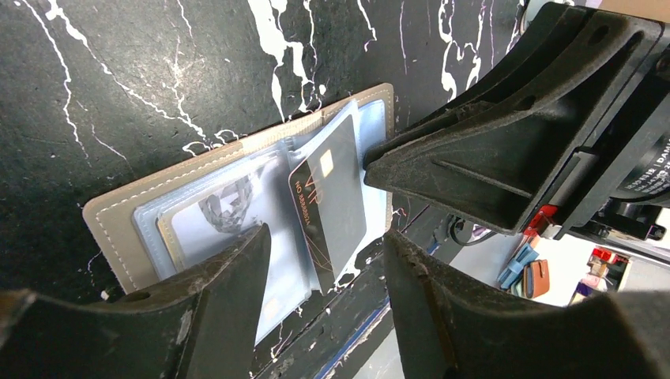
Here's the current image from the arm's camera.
The depth of point 212,60 is 11.7cm.
The silvery card at 213,213 lies at roughly 13.0cm from the camera.
The 3D distance between the black card at 332,189 and the silvery card at 213,213 comes to 6.2cm.
Along the camera's viewing axis, the black card at 332,189 is 17.0cm out.
Given point 356,174 and point 164,156, the farther one from the lens is point 356,174.
In this image, the depth of point 39,36 is roughly 8.3cm.
